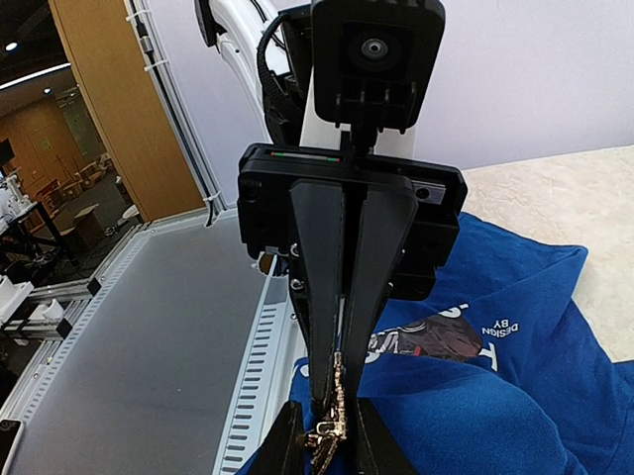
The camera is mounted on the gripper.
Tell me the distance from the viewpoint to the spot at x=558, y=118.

20.2 inches

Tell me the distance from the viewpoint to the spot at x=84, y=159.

169.9 inches

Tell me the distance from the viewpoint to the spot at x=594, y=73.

17.7 inches

